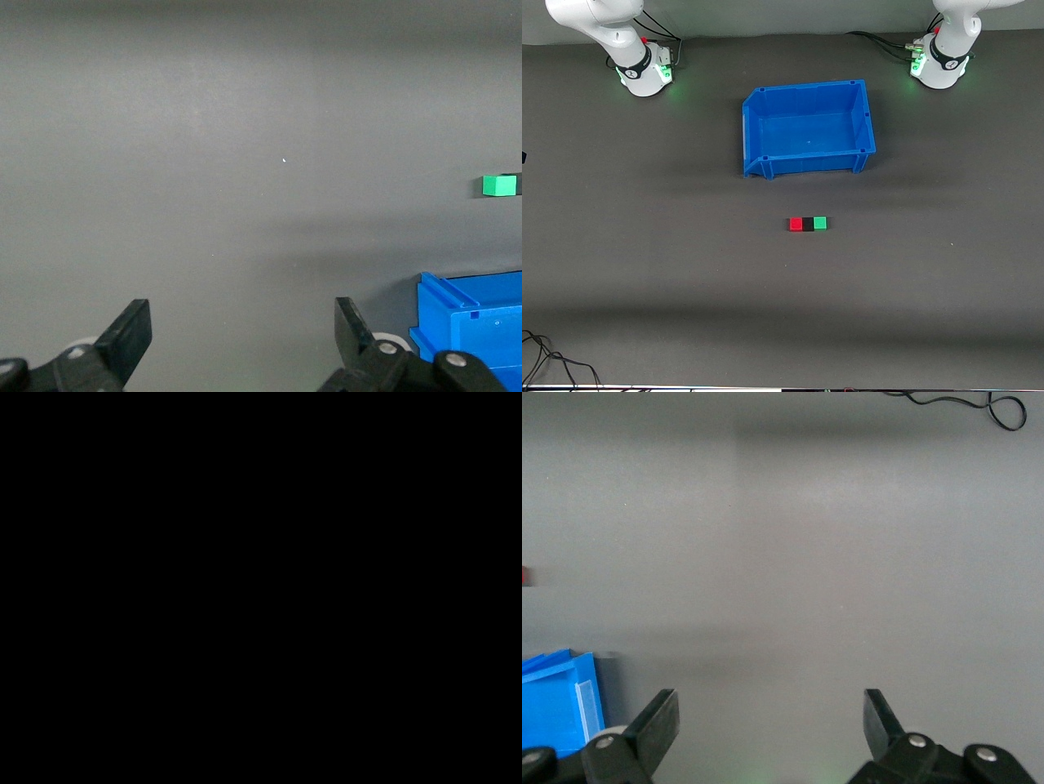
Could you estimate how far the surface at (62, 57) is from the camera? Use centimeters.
54.5 centimeters
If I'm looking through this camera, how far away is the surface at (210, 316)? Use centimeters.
62.3 centimeters
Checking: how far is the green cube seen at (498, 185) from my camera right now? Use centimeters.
56.3 centimeters
